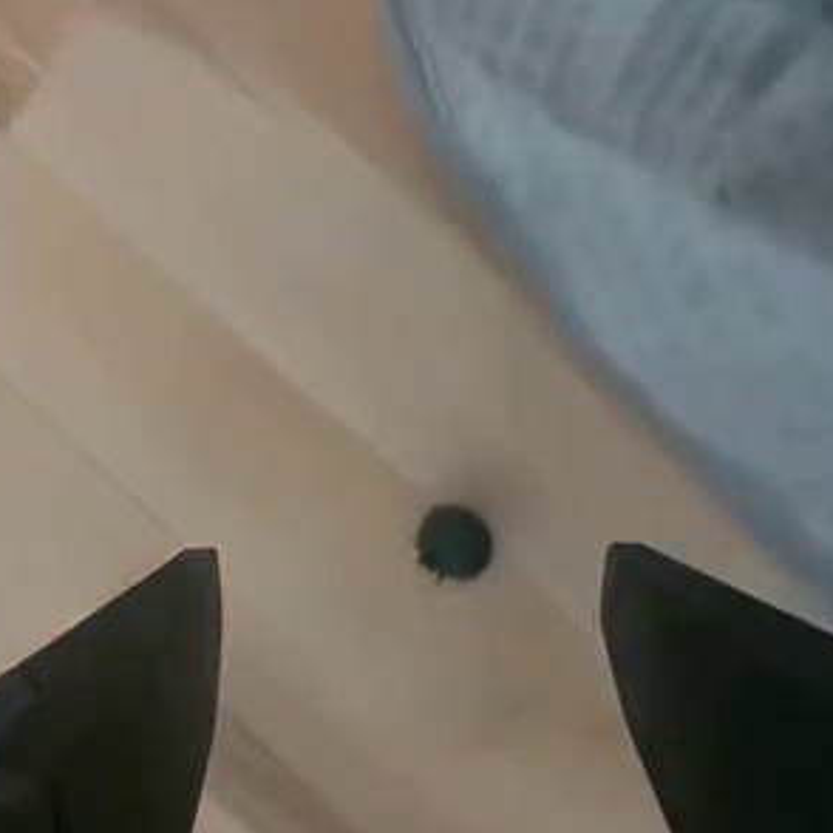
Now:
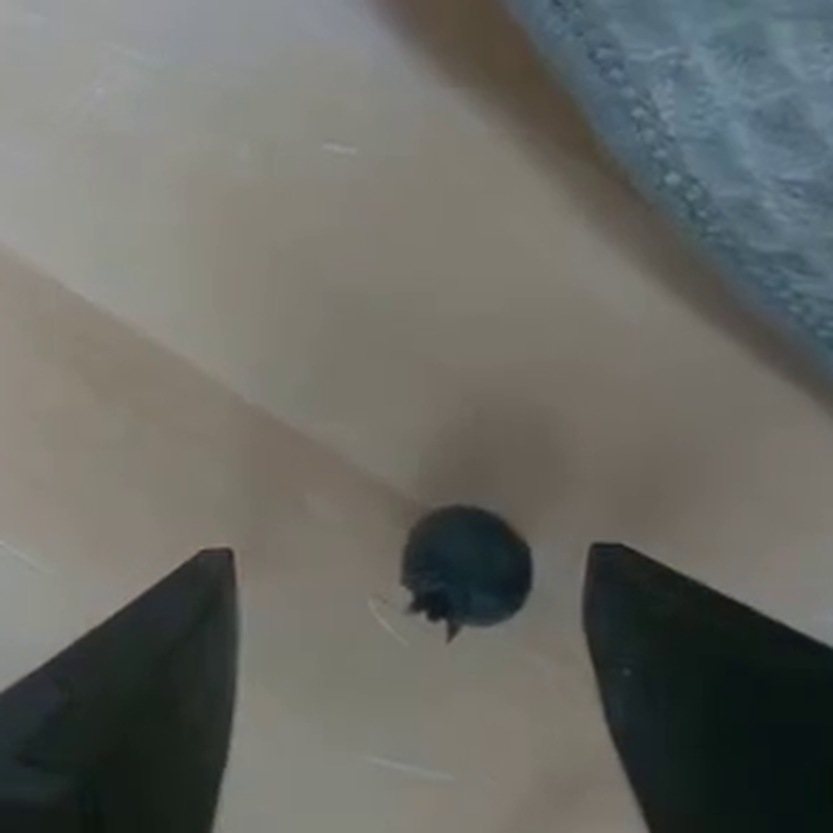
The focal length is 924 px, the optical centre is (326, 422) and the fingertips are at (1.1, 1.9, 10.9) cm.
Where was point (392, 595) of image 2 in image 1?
[405, 551]
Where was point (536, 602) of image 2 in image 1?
[496, 571]
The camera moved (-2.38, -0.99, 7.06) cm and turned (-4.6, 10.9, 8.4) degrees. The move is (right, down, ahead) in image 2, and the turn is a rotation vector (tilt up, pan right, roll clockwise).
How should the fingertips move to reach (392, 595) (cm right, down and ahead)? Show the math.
In image 1: (405, 551)
Lens distortion: small
Corrected for the turn = (405, 551) rotated by (4.6, -10.9, -8.4) degrees = (242, 476)
Parallax in x = 242 - 392 = -150 px
Pixels from centre = 242 - 326 = -84 px
Depth = (focal length * move right - pixels from centre * move ahead) / parallax = (924 * (-2.38) - (-84) * 7.06) / (-150) = (-2199.12 - (-593.04)) / (-150) = -1606.08 / (-150) = 10.7 cm
Right of the camera = (x - centre x) * depth / focal length = (392 - 326) * 10.7 / 924 = 0.8 cm
Down from the camera = (y - centre y) * depth / focal length = (595 - 422) * 10.7 / 924 = 2.0 cm
Offset = (right, down, depth) - fingertips = (0.8, 2.0, 10.7) - (1.1, 1.9, 10.9) = (-0.3, 0.1, -0.2) cm
Between the fingers? yes
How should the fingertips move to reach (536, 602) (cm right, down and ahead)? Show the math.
In image 1: (496, 571)
Lens distortion: small
Corrected for the turn = (496, 571) rotated by (4.6, -10.9, -8.4) degrees = (332, 481)
Parallax in x = 332 - 536 = -204 px
Pixels from centre = 332 - 326 = 6 px
Depth = (focal length * move right - pixels from centre * move ahead) / parallax = (924 * (-2.38) - 6 * 7.06) / (-204) = (-2199.12 - 42.36) / (-204) = -2241.48 / (-204) = 11.0 cm
Right of the camera = (x - centre x) * depth / focal length = (536 - 326) * 11.0 / 924 = 2.5 cm
Down from the camera = (y - centre y) * depth / focal length = (602 - 422) * 11.0 / 924 = 2.1 cm
Offset = (right, down, depth) - fingertips = (2.5, 2.1, 11.0) - (1.1, 1.9, 10.9) = (1.4, 0.2, 0.1) cm
Between the fingers? yes
